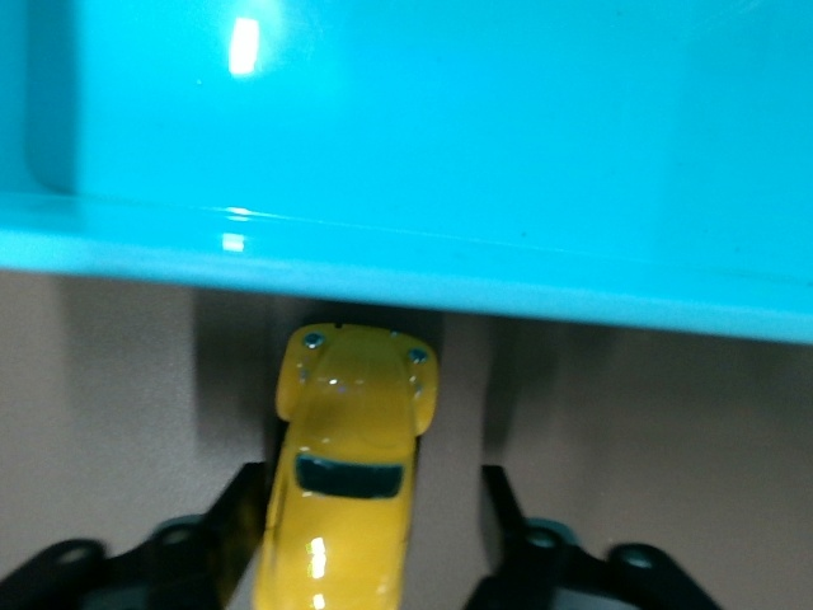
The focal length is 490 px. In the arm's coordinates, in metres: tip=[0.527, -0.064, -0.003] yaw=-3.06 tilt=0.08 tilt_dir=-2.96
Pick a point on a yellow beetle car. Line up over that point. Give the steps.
Yellow beetle car: at (357, 390)
Going straight down, the gripper lands at: (377, 486)
Error right in the picture ≈ -0.005 m
Error up in the picture ≈ 0.041 m
Picture right, in the arm's axes = (cos(yaw), sin(yaw)) = (cos(-3.06), sin(-3.06)) = (-0.997, -0.082)
Picture up, in the arm's axes = (-sin(yaw), cos(yaw)) = (0.082, -0.997)
Move = error right × picture right + error up × picture up = -0.005 × (-0.997, -0.082) + 0.041 × (0.082, -0.997) = (0.008, -0.040) m
Target = tip + move = (0.527, -0.064) + (0.008, -0.040) = (0.535, -0.104) m
Distance to move = √(0.008² + (-0.040)²) = 0.041 m
Lined up before moving (within 0.02 m)? 0.041 ≥ 0.02, so no
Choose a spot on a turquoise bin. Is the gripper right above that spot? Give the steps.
Turquoise bin: at (574, 159)
Going straight down, the gripper lands at: (377, 486)
Error right in the picture ≈ 0.066 m
Error up in the picture ≈ 0.107 m
Picture right, in the arm's axes = (cos(yaw), sin(yaw)) = (cos(-3.06), sin(-3.06)) = (-0.997, -0.082)
Picture up, in the arm's axes = (-sin(yaw), cos(yaw)) = (0.082, -0.997)
Move = error right × picture right + error up × picture up = 0.066 × (-0.997, -0.082) + 0.107 × (0.082, -0.997) = (-0.057, -0.112) m
Target = tip + move = (0.527, -0.064) + (-0.057, -0.112) = (0.470, -0.176) m
Distance to move = √((-0.057)² + (-0.112)²) = 0.126 m
Lined up (within 0.02 m)? 0.126 ≥ 0.02, so no
